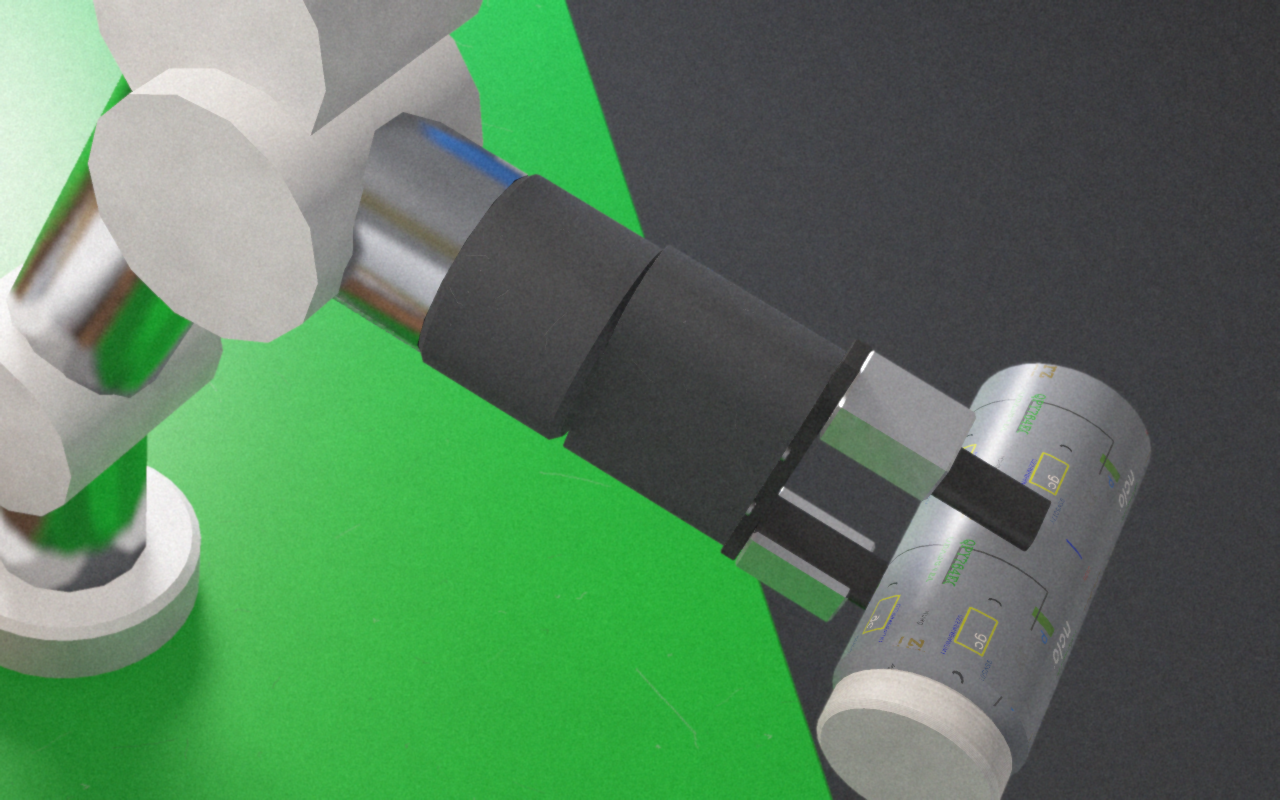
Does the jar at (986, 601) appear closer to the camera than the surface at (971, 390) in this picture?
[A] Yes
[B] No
[A] Yes
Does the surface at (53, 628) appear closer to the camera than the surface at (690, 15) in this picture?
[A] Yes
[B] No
[A] Yes
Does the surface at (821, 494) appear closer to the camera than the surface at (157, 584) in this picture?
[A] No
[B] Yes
[A] No
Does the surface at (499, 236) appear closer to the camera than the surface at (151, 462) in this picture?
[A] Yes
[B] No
[A] Yes
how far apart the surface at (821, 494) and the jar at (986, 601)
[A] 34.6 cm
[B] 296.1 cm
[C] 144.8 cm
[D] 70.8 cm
[C] 144.8 cm
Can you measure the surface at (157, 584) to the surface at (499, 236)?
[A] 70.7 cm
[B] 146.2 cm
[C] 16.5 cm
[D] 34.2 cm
[D] 34.2 cm
